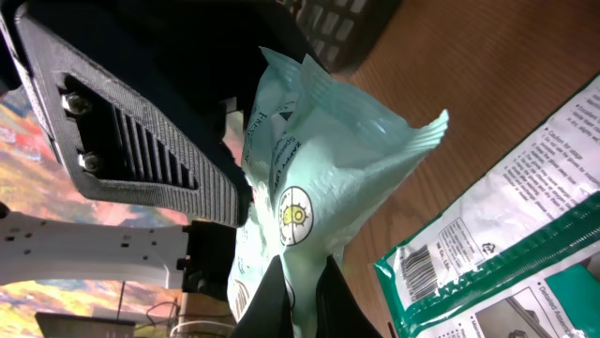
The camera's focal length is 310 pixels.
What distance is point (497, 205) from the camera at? Roughly 8.0 in.
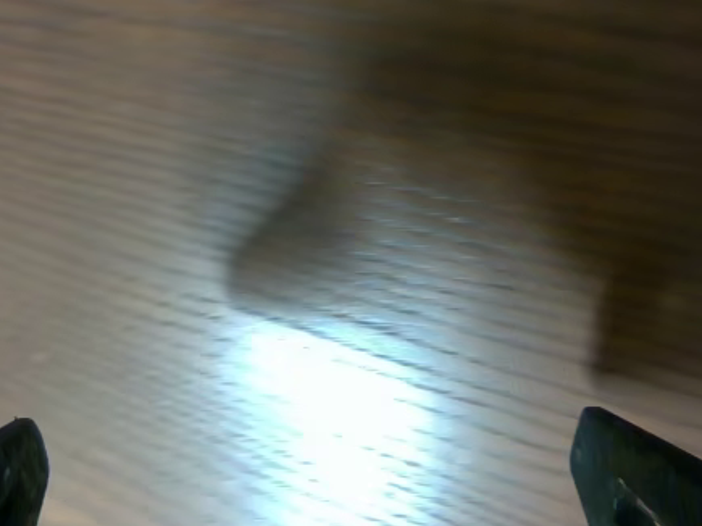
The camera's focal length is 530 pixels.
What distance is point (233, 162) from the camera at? Roughly 4.6 in.
